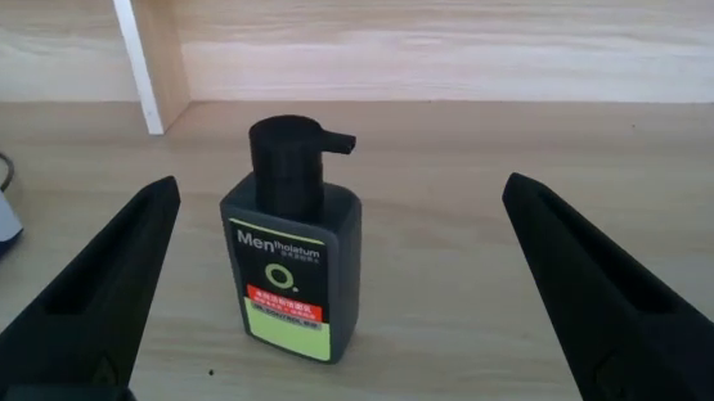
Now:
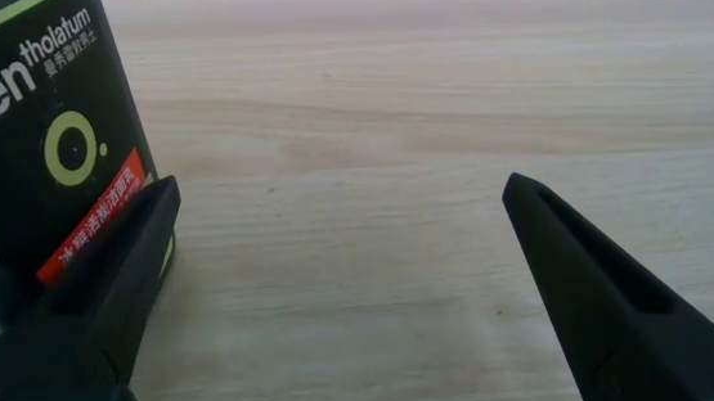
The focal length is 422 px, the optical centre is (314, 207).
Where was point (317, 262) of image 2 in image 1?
[421, 300]
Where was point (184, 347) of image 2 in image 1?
[354, 332]
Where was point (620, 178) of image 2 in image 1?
hidden
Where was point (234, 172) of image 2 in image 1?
[373, 246]
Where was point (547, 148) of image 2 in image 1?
hidden
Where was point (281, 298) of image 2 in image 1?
[402, 316]
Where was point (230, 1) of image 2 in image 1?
[362, 128]
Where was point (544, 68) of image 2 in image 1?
[583, 192]
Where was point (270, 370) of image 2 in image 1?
[398, 348]
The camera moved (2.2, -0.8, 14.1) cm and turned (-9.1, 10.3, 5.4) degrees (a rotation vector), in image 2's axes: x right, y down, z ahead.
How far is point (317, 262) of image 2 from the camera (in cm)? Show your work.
In image 1: (421, 300)
Lens distortion: small
Corrected for the turn = (421, 300) rotated by (9.1, -10.3, -5.4) degrees = (346, 223)
Parallax in y = 223 - 262 = -39 px
Pixels from centre = 223 - 207 = 16 px
Depth = (focal length * move down - pixels from centre * move ahead) / parallax = (422 * (-0.8) - 16 * 14.1) / (-39) = (-337.6 - 225.6) / (-39) = -563.2 / (-39) = 14.4 cm
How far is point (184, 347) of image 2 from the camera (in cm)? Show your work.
In image 1: (354, 332)
Lens distortion: small
Corrected for the turn = (354, 332) rotated by (9.1, -10.3, -5.4) degrees = (286, 261)
Parallax in x = 286 - 184 = 102 px
Pixels from centre = 286 - 314 = -28 px
Depth = (focal length * move right - pixels from centre * move ahead) / parallax = (422 * 2.2 - (-28) * 14.1) / 102 = (928.4 - (-394.8)) / 102 = 1323.2 / 102 = 13.0 cm
